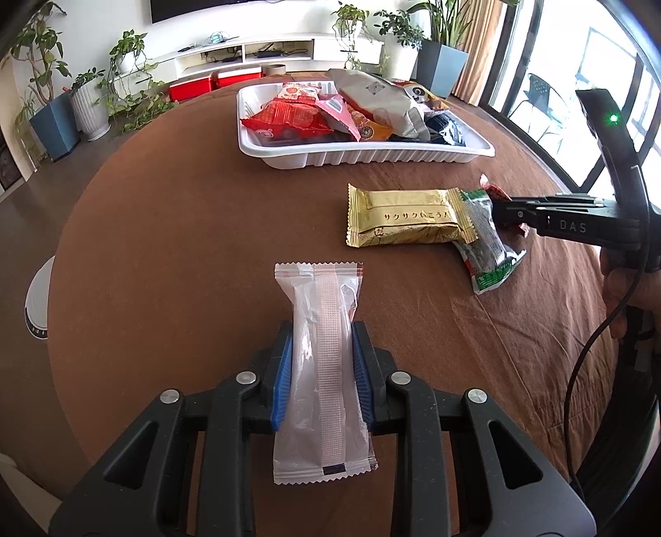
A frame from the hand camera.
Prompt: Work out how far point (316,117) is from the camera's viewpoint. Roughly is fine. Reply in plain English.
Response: Somewhere near 20 cm.

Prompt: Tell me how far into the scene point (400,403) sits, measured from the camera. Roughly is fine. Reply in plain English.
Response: 7 cm.

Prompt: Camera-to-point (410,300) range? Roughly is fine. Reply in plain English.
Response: Around 15 cm.

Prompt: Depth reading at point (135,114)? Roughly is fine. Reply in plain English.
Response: Its depth is about 127 cm.

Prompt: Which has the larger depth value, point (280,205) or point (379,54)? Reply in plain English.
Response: I think point (379,54).

